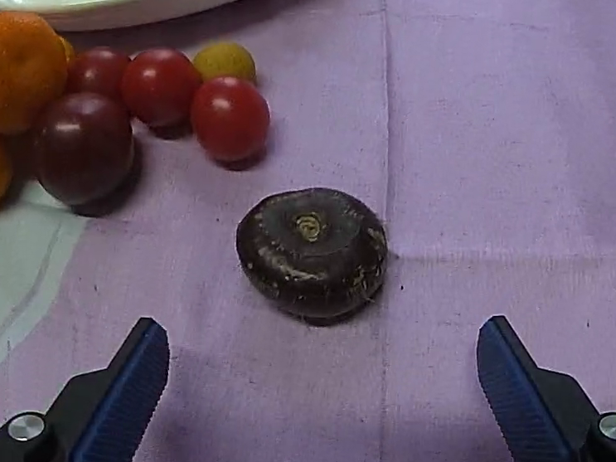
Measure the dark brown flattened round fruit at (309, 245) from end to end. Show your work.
Physical size ≈ 4.3 cm
Edge pixels: (263, 199), (369, 304)
Apparent size = √((369 - 263)² + (304 - 199)²) = 149 px
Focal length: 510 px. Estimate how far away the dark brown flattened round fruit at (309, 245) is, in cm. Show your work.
Depth = focal length × physical size / apparent size = 510 × 4.3 / 149 = 14.7 cm
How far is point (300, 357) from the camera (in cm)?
13.5
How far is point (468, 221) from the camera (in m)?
0.16
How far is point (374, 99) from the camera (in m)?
0.20
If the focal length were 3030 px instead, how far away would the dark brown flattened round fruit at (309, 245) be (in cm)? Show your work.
Depth = focal length × physical size / apparent size = 3030 × 4.3 / 149 = 87.4 cm
